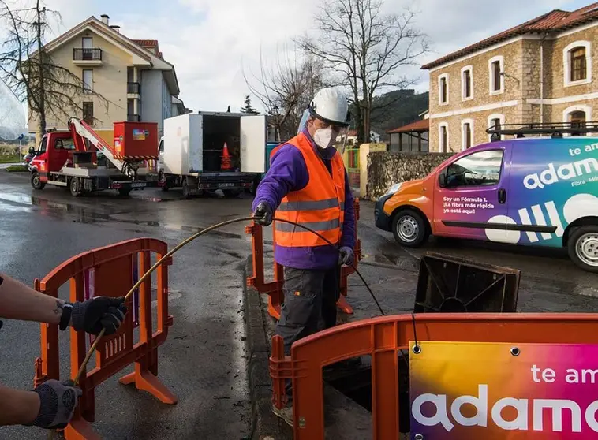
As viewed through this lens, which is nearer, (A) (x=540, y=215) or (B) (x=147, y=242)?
(B) (x=147, y=242)

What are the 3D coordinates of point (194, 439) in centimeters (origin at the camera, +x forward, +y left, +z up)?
(350, 65, -136)

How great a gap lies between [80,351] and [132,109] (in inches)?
2010

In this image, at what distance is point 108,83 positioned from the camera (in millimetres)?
50406

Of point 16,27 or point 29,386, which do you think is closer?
point 29,386

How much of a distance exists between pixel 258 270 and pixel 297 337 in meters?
1.92

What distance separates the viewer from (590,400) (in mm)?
2207

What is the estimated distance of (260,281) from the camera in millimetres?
5531

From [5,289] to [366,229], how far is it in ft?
35.7

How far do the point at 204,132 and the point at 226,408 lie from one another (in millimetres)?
19305

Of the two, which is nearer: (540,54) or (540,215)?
(540,215)

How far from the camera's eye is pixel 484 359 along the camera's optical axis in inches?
89.0

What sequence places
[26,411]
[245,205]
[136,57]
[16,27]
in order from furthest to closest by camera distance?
1. [136,57]
2. [16,27]
3. [245,205]
4. [26,411]

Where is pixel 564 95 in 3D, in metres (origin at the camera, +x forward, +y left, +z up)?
(32.59, -15.30, 7.16)

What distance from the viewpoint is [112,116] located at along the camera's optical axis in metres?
50.6

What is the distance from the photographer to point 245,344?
17.2 ft

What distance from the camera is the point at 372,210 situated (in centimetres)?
1669

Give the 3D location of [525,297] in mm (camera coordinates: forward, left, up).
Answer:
(6871, -2756, -944)

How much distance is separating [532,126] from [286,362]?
8.48m

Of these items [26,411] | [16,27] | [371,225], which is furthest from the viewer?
[16,27]

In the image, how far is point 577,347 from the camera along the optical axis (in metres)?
2.18

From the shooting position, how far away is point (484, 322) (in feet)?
7.35

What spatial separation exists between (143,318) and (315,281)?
127 cm
